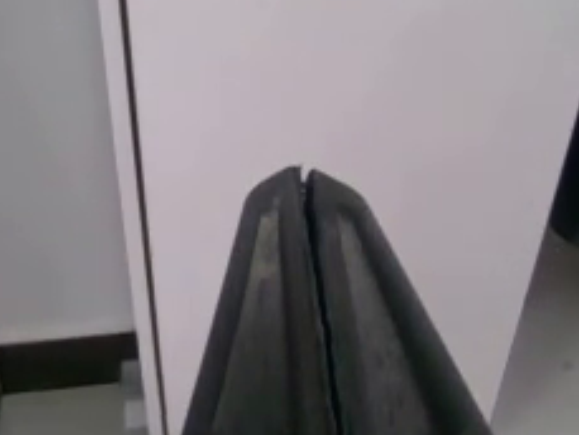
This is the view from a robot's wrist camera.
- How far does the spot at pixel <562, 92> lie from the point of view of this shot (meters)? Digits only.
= 0.453
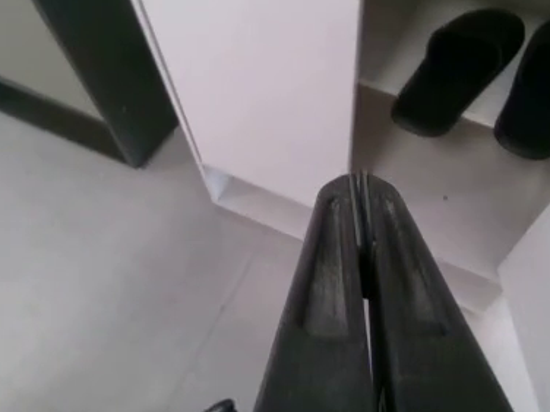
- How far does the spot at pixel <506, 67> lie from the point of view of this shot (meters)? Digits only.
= 0.604
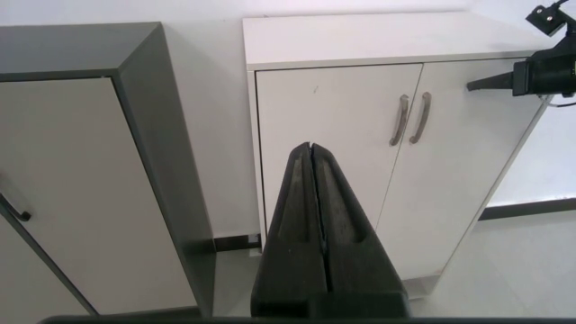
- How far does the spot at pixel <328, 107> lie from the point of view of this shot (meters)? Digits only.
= 0.435
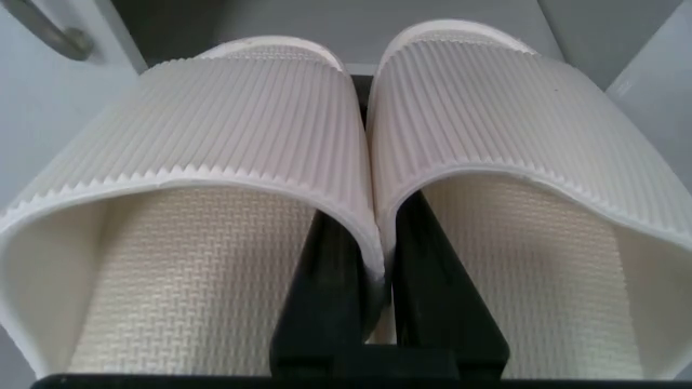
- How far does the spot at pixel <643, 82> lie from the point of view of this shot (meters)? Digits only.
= 0.464
